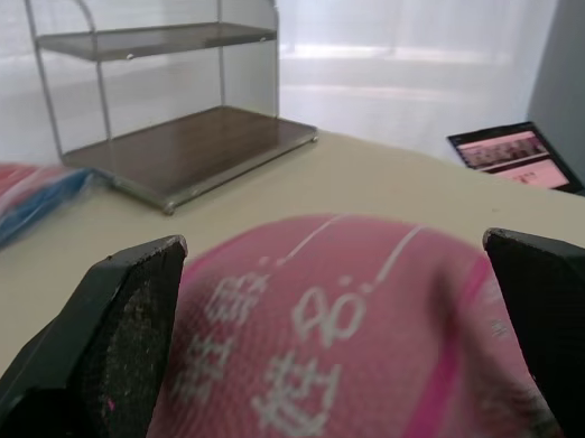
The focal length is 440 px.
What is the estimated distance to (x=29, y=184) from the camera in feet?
1.523

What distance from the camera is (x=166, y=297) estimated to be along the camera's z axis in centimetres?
9.0

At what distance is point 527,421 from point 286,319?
51 mm

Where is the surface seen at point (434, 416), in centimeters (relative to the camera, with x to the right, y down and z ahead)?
(2.6, 3.7, 8.3)

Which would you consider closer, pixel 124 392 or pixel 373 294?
pixel 124 392

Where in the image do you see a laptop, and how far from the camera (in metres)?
(513, 152), 0.995 metres

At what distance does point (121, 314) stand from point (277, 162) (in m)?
0.572

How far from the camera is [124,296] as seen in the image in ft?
0.231

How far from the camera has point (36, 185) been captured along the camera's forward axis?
1.528 feet

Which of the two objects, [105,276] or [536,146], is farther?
[536,146]

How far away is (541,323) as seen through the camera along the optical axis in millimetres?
79

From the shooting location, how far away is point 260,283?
10.8 cm

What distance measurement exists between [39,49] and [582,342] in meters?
0.648

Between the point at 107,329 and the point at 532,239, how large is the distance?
0.080 meters

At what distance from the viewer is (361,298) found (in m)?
0.101

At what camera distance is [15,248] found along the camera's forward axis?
429mm

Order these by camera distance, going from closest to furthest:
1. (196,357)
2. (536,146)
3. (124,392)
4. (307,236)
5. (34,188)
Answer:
(124,392) → (196,357) → (307,236) → (34,188) → (536,146)

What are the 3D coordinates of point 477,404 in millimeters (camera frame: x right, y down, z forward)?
(36, 36, 86)
